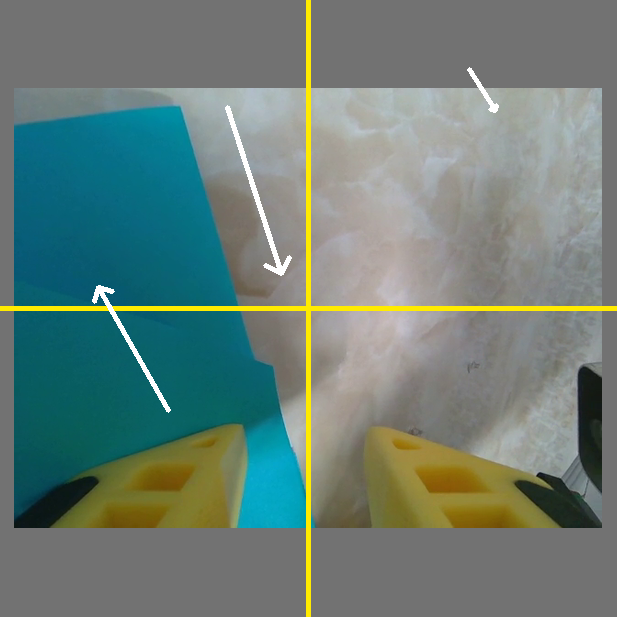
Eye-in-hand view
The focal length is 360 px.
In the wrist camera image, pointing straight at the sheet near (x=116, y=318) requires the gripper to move up.
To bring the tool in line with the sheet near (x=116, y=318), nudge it left.
